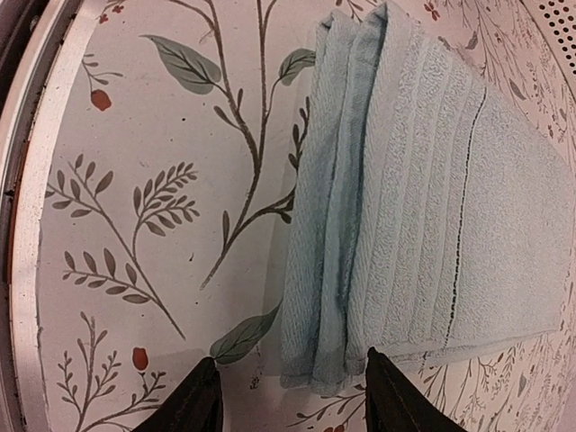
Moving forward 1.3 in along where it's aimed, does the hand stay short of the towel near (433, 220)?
Yep
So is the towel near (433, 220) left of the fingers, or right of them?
Right
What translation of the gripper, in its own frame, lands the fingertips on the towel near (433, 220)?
Right 2.7 in, up 1.0 in and forward 2.4 in
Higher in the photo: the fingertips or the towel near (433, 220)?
The towel near (433, 220)
